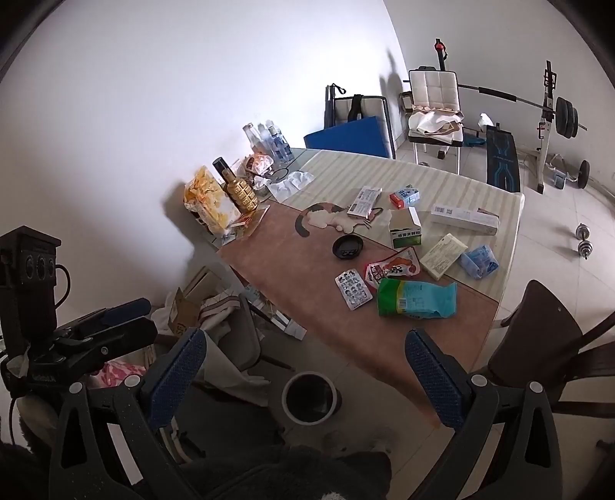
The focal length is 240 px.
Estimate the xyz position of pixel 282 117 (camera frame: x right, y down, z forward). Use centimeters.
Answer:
(-11.6, -77.3, 112.9)

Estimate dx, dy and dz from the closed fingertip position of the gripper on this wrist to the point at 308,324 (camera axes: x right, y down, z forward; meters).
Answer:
(0.011, 0.133, 0.476)

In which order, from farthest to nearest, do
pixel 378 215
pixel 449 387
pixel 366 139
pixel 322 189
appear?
pixel 366 139
pixel 322 189
pixel 378 215
pixel 449 387

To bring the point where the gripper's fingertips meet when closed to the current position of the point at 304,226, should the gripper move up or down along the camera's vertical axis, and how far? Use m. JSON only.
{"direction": "up", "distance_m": 0.150}

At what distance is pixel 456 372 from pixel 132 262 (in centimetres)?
117.4

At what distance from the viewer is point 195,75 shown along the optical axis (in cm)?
71.7

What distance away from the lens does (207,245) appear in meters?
1.151

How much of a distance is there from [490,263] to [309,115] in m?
1.253

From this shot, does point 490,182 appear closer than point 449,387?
No

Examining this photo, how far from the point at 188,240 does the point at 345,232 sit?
0.772m

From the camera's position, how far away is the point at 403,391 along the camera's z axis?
43.5 cm

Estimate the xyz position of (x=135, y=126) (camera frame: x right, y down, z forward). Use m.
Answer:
(-0.673, -0.533, 0.661)

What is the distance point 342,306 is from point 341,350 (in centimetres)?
11.2

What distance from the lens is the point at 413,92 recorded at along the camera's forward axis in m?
1.410

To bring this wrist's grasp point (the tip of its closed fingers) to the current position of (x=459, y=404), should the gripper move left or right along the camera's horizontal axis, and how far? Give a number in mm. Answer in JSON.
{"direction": "right", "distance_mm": 52}

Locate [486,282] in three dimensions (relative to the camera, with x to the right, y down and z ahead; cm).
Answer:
(45.0, 5.7, 45.6)

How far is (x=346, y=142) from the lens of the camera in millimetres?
1247

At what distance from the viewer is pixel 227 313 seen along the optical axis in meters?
0.996

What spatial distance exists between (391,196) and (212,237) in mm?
773

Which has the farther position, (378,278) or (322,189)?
(322,189)

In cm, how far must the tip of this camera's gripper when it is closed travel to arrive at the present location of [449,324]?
47.2

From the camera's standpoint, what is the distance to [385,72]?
1516 mm

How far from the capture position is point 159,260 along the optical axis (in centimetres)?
98.7

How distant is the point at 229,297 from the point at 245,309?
0.100m

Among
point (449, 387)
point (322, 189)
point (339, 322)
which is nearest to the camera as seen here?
point (449, 387)

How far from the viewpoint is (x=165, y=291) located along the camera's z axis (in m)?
1.060

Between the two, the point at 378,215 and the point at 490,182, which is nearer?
the point at 378,215
